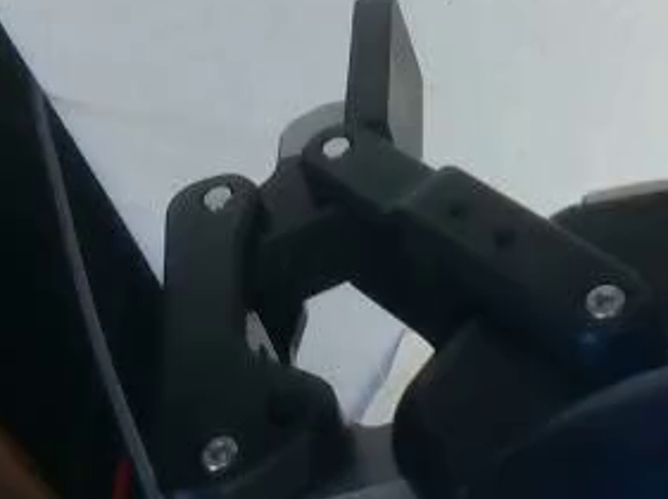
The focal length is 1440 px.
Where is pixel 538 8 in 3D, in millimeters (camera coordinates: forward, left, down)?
(687, -98, -116)

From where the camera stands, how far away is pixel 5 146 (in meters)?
1.890

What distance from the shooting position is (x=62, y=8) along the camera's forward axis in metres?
0.712

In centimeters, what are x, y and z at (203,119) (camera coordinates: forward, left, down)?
(76.7, 6.9, -6.9)

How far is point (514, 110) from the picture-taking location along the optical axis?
74.4 centimetres

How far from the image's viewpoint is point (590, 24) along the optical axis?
693 millimetres

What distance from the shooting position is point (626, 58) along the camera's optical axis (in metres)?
0.708

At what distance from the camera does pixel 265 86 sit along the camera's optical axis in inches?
29.29

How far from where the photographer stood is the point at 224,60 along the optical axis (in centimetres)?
73.1

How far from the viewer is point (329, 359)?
93.5 cm

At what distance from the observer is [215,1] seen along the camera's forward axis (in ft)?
2.295
